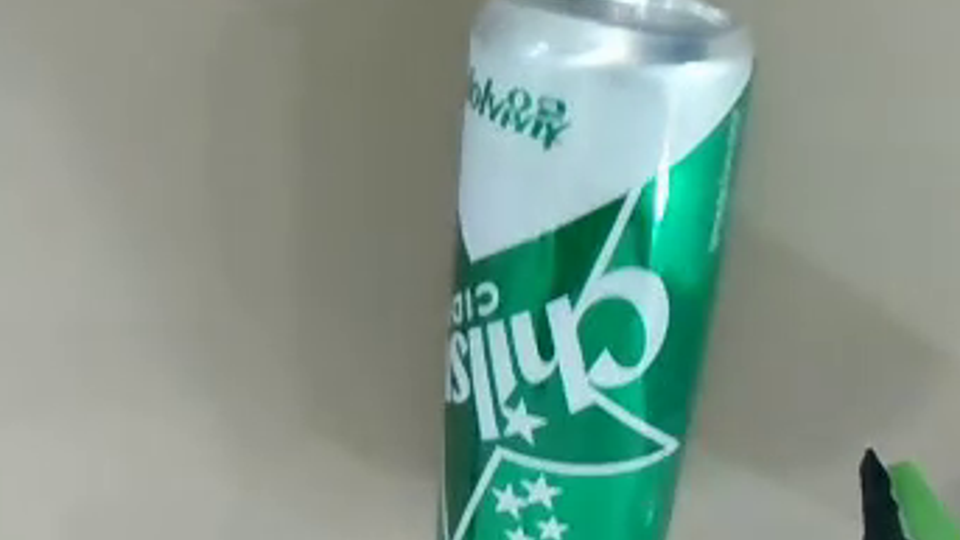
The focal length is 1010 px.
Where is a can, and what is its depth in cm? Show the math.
Position in the image: (586, 311)
Edges: (451, 301), (710, 324)
Size in the image = √((710 − 451)² + (324 − 301)²) = 260 px
Real size ≈ 5.0 cm
Depth = focal length × real size ÷ size in the image = 1010 × 5.0 ÷ 260 = 19.4 cm
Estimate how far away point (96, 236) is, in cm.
22.0
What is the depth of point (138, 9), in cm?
20.1
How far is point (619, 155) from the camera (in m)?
0.169
